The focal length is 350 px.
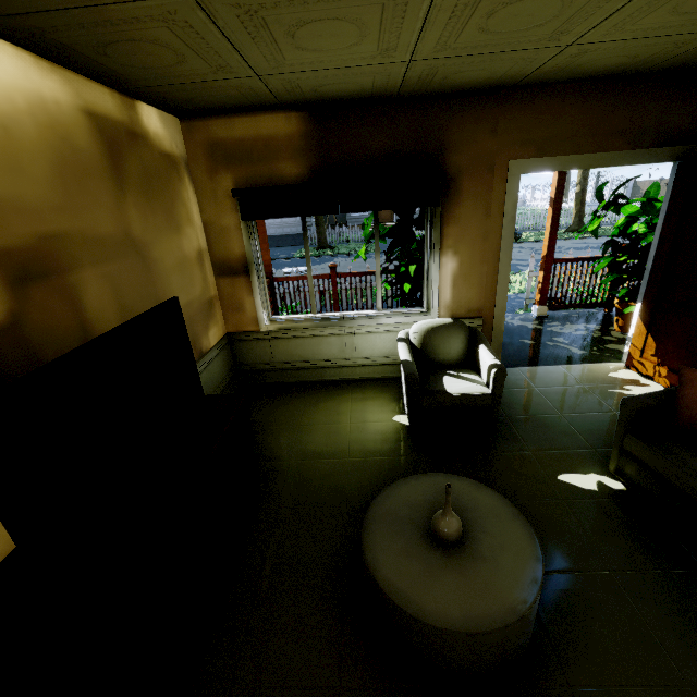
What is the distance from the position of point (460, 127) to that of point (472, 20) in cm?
148

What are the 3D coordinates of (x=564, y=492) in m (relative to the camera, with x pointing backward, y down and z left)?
(-2.46, 1.02, -1.53)

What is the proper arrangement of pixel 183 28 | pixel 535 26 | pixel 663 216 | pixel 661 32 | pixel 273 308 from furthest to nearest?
pixel 273 308, pixel 663 216, pixel 661 32, pixel 535 26, pixel 183 28

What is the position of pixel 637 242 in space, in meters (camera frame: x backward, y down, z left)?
(-4.67, -1.42, -3.88)

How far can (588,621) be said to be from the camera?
1.73 metres

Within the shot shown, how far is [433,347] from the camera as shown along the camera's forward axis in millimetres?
3279

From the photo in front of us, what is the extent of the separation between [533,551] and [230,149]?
152 inches

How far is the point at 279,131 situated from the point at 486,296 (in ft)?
8.65

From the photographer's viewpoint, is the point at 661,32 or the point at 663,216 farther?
the point at 663,216

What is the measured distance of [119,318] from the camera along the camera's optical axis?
89.8 inches

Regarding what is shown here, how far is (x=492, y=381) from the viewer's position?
112 inches

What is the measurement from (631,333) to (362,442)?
3405 mm

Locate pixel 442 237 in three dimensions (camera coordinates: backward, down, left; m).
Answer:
(-3.55, -1.13, -0.96)

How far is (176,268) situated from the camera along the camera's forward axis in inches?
119

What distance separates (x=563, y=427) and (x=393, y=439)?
1.52m

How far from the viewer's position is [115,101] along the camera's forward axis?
2.37m

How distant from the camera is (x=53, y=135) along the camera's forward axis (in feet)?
6.12

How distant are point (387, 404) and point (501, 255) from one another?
1.94 metres

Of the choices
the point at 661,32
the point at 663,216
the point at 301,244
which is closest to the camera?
the point at 661,32

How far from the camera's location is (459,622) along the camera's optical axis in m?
1.45

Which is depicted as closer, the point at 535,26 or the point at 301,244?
the point at 535,26

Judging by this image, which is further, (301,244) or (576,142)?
(301,244)

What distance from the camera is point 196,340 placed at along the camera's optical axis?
3305 millimetres
